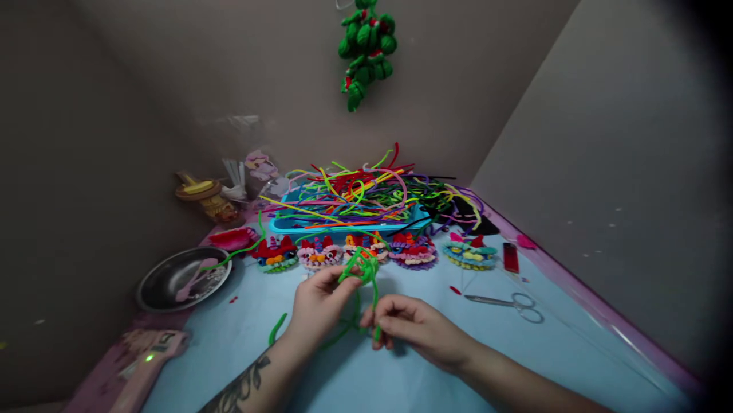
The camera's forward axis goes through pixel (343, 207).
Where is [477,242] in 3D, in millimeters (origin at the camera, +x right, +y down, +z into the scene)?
(257, 90, 346)

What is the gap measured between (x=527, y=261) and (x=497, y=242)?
64mm

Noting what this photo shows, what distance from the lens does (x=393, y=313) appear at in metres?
0.239

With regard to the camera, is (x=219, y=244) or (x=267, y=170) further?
(x=267, y=170)

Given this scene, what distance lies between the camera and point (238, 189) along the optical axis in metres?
0.520

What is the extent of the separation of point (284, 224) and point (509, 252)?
0.495m

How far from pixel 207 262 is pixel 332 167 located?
42.3 centimetres

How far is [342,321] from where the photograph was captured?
282 millimetres

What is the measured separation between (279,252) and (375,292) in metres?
0.221

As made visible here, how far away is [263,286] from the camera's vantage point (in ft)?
1.153

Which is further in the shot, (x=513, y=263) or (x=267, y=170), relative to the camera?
(x=267, y=170)

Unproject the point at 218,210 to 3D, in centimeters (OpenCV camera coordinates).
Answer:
(-31.2, 1.4, 45.2)

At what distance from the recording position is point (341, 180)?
0.465 meters

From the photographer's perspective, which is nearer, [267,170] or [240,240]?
[240,240]

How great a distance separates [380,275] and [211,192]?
1.459 feet

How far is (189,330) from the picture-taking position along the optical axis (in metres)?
0.295

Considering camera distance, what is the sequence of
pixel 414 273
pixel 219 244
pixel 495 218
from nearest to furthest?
1. pixel 414 273
2. pixel 219 244
3. pixel 495 218

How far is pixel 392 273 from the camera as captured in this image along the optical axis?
13.91 inches

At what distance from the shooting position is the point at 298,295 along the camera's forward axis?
22.6 centimetres

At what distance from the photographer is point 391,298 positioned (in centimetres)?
22.9

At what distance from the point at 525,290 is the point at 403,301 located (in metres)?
0.262

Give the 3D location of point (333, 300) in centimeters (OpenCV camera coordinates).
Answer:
(-1.1, 15.2, 21.9)

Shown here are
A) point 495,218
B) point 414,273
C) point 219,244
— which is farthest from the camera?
point 495,218
